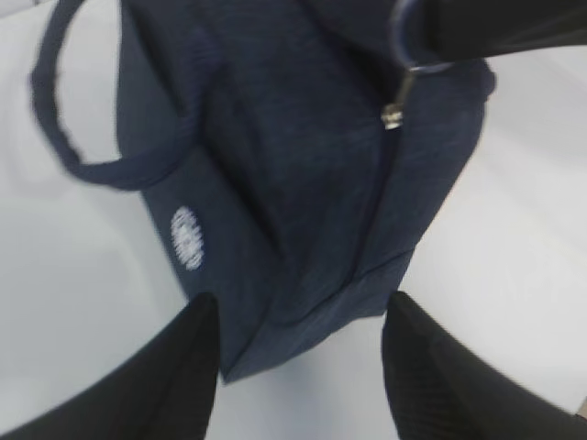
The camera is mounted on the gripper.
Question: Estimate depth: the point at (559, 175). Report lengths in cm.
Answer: 40.4

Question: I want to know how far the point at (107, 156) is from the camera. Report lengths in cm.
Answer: 37.2

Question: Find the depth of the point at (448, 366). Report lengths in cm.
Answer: 8.1

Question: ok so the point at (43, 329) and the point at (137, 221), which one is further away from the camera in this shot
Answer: point at (137, 221)

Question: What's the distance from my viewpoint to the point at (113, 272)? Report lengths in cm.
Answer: 32.3

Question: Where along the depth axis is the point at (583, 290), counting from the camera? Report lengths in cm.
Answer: 35.0

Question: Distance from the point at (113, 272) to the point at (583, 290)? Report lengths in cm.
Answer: 35.2

